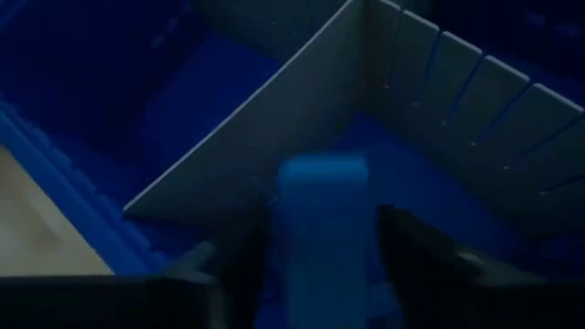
Is the grey slotted divider sheets at pixel (x=275, y=110) on the left-hand side of the gripper?
(a) No
(b) Yes
Answer:
b
Pick farther or closer: relative to the camera, which way must the grey slotted divider sheets at pixel (x=275, y=110) move to reach the small light-blue rectangular toy block at pixel (x=322, y=219)?
(a) closer
(b) farther
Answer:
a
If the robot picked up the grey slotted divider sheets at pixel (x=275, y=110), which way would it have to carry it in the image to reach the small light-blue rectangular toy block at pixel (x=322, y=219), down or up?
(a) down
(b) up
Answer:
a
